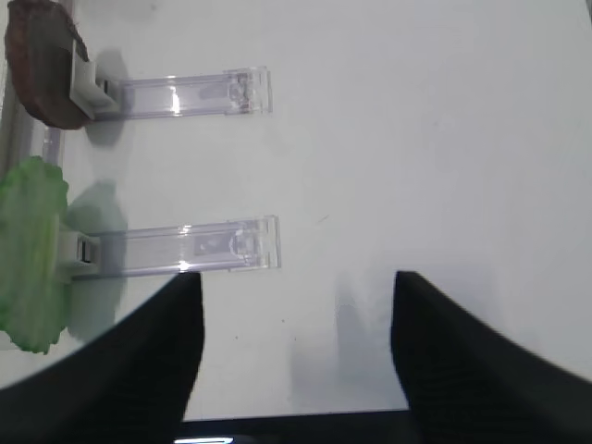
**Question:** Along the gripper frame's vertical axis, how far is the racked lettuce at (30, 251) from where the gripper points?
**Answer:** down: 5.2 cm

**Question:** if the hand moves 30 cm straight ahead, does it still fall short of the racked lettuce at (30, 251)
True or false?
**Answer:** false

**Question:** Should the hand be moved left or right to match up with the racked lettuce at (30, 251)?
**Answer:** left

